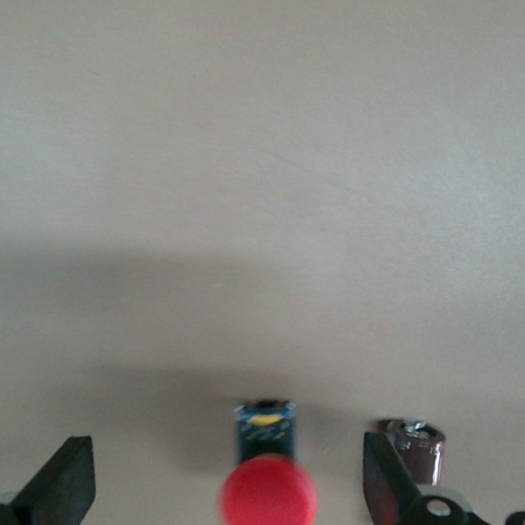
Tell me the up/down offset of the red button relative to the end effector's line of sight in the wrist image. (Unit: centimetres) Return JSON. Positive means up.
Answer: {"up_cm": -3.7}
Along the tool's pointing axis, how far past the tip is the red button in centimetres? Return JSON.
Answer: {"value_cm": 2.5}
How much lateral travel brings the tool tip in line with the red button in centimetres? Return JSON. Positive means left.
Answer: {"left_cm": -1.4}
